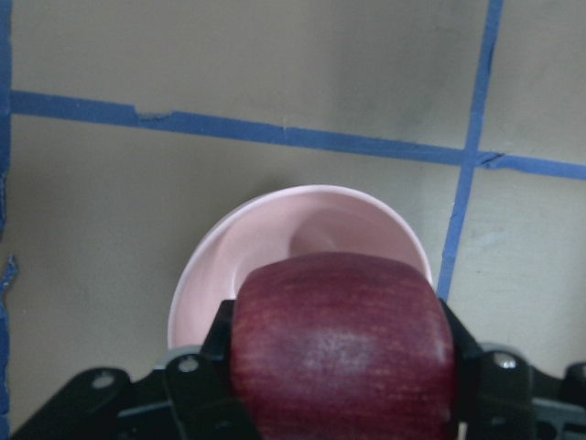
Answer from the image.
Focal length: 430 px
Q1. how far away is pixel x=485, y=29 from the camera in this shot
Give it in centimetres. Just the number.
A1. 24

